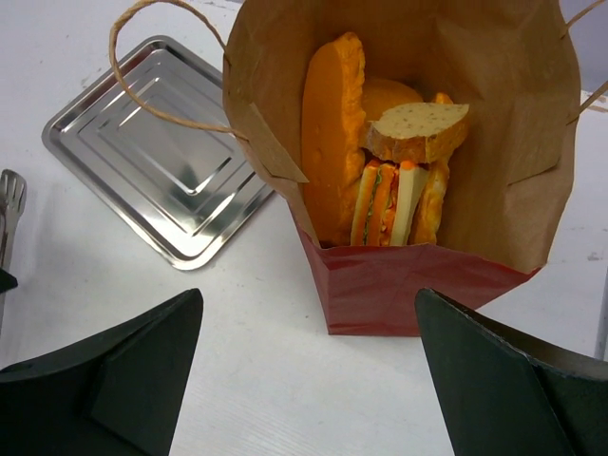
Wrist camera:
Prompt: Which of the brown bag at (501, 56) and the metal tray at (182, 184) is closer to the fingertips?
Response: The brown bag

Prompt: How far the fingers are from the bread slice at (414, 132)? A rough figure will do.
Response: Roughly 22 cm

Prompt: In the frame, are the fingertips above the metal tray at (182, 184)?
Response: No

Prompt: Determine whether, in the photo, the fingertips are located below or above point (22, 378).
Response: Above

